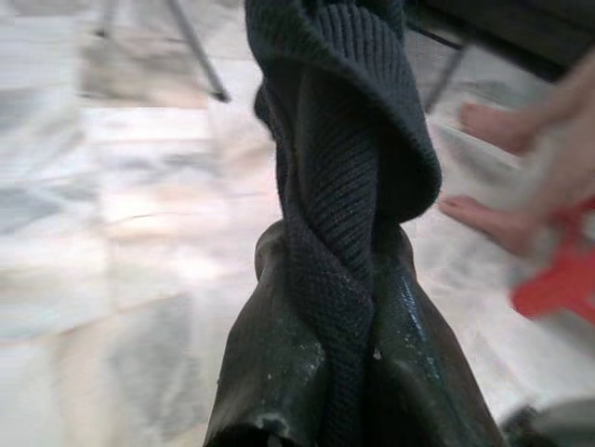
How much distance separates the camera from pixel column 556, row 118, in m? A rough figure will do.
That's 0.81 m.

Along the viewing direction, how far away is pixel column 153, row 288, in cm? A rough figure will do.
71 cm, roughly.

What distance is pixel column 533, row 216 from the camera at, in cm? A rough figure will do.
The camera is 82 cm from pixel column 533, row 216.

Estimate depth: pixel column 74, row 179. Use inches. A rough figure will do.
32 in, roughly.

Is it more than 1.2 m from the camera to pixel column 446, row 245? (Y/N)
N

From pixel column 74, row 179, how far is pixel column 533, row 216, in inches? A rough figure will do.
40 in or so.

